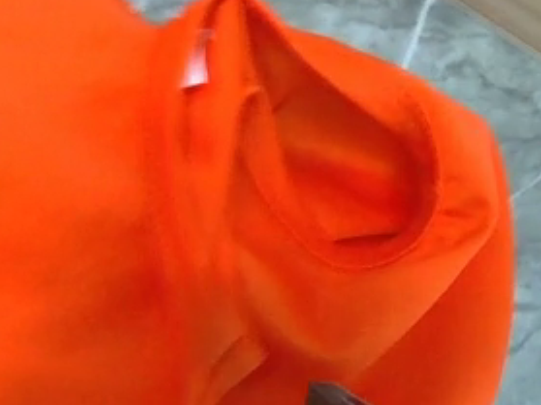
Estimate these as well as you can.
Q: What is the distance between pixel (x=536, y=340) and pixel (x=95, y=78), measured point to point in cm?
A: 23.3
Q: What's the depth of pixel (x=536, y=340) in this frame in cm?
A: 35.3
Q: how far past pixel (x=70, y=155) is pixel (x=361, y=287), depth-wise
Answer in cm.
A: 3.9
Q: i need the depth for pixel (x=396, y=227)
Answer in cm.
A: 27.8
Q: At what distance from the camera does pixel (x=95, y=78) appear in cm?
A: 22.1
